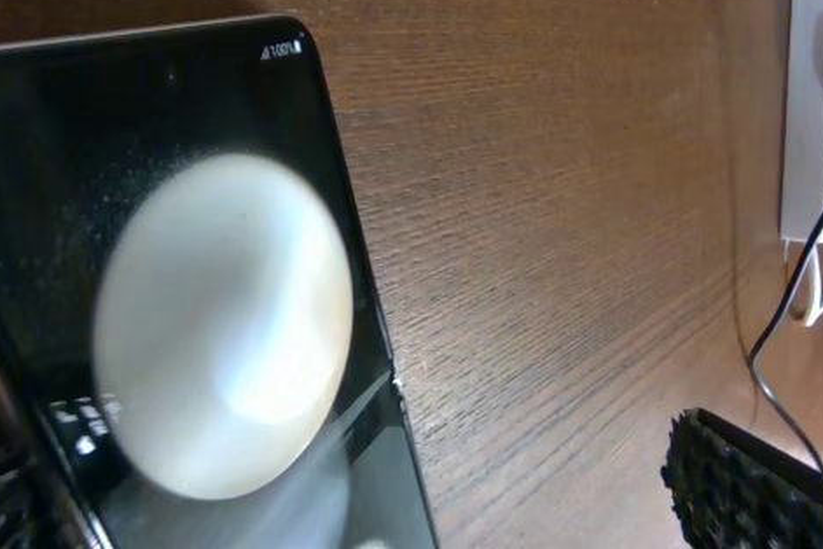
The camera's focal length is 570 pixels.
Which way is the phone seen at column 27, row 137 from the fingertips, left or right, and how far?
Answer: 4.7 cm left
